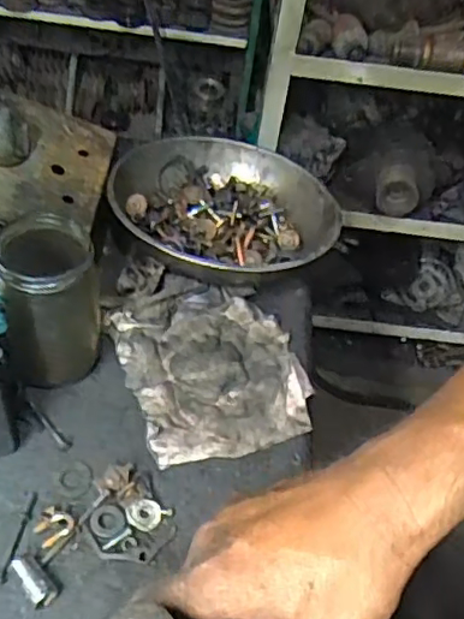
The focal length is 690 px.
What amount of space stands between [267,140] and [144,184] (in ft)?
2.094

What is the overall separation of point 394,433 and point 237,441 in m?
0.286

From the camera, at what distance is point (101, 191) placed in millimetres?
708

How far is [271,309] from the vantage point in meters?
0.723

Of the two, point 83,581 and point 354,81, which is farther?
point 354,81

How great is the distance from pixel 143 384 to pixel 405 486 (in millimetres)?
354

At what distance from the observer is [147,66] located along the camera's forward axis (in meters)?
1.657

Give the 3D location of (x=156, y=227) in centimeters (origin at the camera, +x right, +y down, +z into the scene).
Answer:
(-8.1, -8.7, 73.9)

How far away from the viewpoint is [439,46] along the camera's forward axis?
1.260 m

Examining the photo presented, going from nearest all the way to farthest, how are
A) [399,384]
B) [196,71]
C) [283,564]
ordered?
1. [283,564]
2. [196,71]
3. [399,384]

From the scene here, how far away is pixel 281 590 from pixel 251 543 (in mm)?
25

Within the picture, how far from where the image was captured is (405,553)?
1.025ft

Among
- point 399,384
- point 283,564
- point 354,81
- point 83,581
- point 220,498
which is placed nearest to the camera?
point 283,564

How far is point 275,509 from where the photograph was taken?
0.331m

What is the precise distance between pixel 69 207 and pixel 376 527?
471 millimetres

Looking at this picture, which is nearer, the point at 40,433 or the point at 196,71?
the point at 40,433

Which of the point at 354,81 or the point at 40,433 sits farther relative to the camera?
the point at 354,81

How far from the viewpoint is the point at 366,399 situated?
68.31 inches

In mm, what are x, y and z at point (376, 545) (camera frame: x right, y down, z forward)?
(65, 106, 310)

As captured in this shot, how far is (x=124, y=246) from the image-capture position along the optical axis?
75.6 centimetres

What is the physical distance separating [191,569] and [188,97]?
1.382m

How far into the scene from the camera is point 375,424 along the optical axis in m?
1.693

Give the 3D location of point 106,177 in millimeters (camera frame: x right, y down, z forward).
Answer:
(-132, -138, 724)
